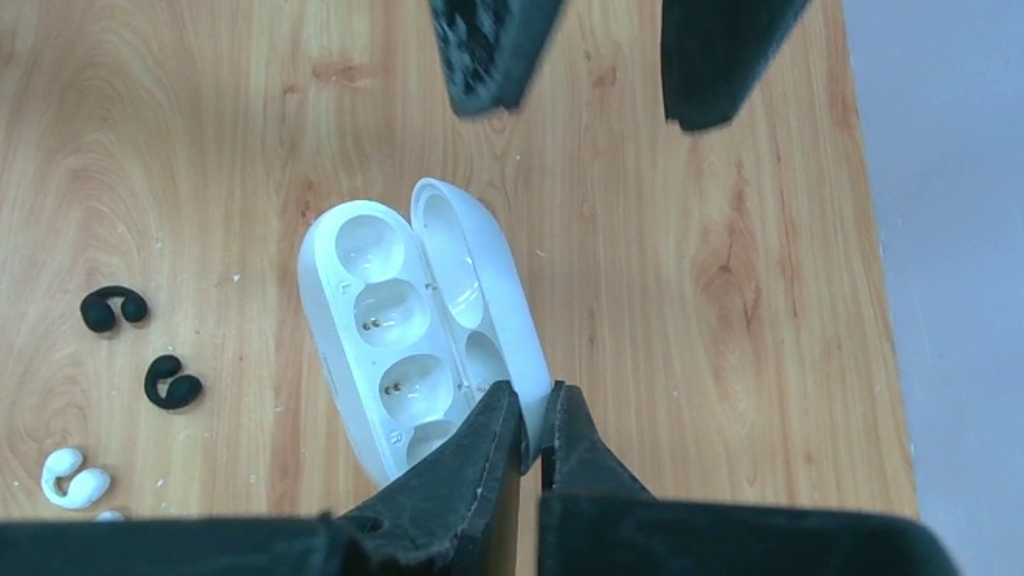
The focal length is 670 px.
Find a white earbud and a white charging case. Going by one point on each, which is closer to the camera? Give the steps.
White earbud: pixel (90, 483), depth ≈ 29.6 cm
White charging case: pixel (415, 300), depth ≈ 14.4 cm
Compare the depths: 14.4 < 29.6
Answer: white charging case
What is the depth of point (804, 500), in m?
0.452
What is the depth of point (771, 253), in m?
0.491
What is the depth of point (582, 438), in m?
0.108
